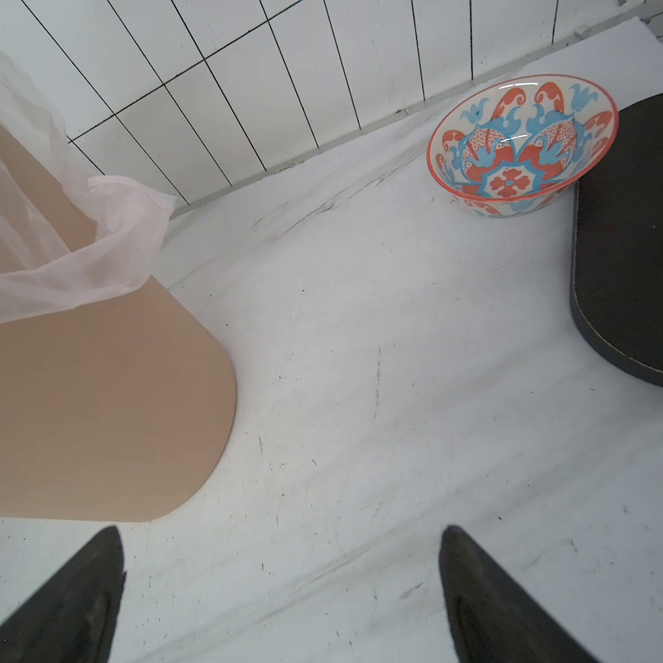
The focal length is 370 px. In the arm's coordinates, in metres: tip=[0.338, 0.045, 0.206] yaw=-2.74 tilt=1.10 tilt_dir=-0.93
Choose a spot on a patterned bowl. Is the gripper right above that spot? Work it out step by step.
Patterned bowl: pixel (515, 144)
Where the gripper would land: (408, 577)
Gap right in the image ≈ 0.149 m
Gap up in the image ≈ 0.306 m
Image right, in the arm's axes = (cos(yaw), sin(yaw)) = (cos(-2.74), sin(-2.74)) = (-0.920, -0.391)
Image up, in the arm's axes = (-sin(yaw), cos(yaw)) = (0.391, -0.920)
Move = gap right · image right + gap up · image up = 0.149 · (-0.920, -0.391) + 0.306 · (0.391, -0.920) = (-0.017, -0.340) m
Target = tip + move = (0.338, 0.045) + (-0.017, -0.340) = (0.321, -0.295) m
Distance to move = √((-0.017)² + (-0.340)²) = 0.340 m
Lined up (within 0.02 m)? 0.340 ≥ 0.02, so no
